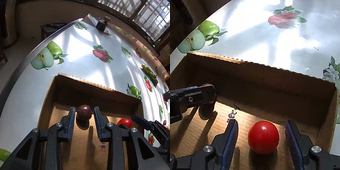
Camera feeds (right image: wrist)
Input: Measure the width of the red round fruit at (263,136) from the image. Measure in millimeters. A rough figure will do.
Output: approximately 27 millimeters
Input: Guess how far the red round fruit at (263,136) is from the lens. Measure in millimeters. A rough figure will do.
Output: approximately 103 millimeters
